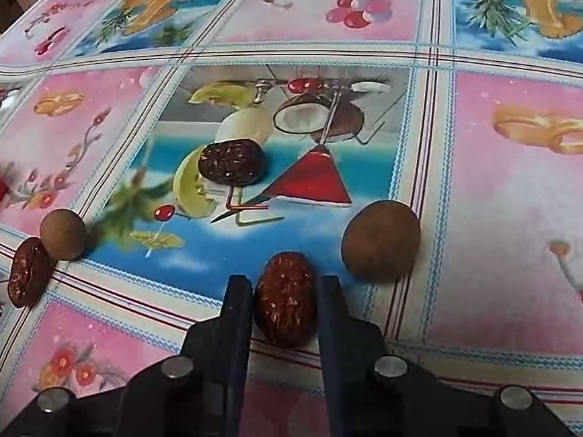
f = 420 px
If the arm on the image's right takes whichever of the two is further right, which does it take, the round brown fruit at (381, 241) or the wrinkled red date at (285, 296)? the round brown fruit
Split the photo with one vertical cut so the round brown fruit at (381, 241) and the darker date at (231, 163) land in different parts: is the round brown fruit at (381, 241) in the left or right part? right
If the robot must leave behind whichever item appears nearer the top of the photo, which of the wrinkled red date at (285, 296) or the darker date at (231, 163) does it take? the wrinkled red date
